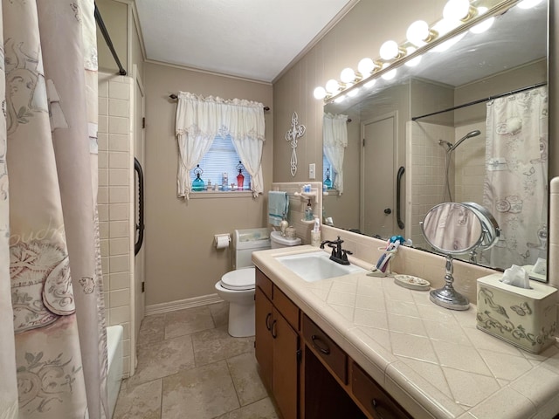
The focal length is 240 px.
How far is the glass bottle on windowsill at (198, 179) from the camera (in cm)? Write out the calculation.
Edges: (198, 164), (198, 191)
Physical span ≈ 29.1 cm
Apparent span = 191 − 164 = 27 px
Depth = focal length × physical span / apparent span = 240 × 29.1 / 27 = 258.7 cm
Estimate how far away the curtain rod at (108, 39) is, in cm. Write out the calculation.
Edges: (94, 4), (124, 75)
Physical span ≈ 40.8 cm
Apparent span = √((124 − 94)² + (75 − 4)²) = 77 px
Depth = focal length × physical span / apparent span = 240 × 40.8 / 77 = 127.2 cm
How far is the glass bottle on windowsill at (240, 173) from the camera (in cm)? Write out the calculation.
Edges: (240, 161), (240, 190)
Physical span ≈ 33.4 cm
Apparent span = 190 − 161 = 29 px
Depth = focal length × physical span / apparent span = 240 × 33.4 / 29 = 276.4 cm
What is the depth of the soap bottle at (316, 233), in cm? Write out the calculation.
Edges: (315, 217), (315, 246)
Physical span ≈ 22.2 cm
Apparent span = 246 − 217 = 29 px
Depth = focal length × physical span / apparent span = 240 × 22.2 / 29 = 183.7 cm
